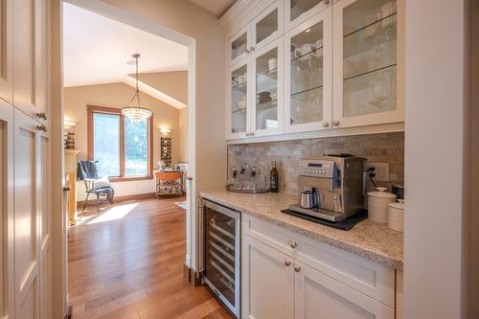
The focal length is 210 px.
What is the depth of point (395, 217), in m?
1.02
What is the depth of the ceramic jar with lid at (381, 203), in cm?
114.8
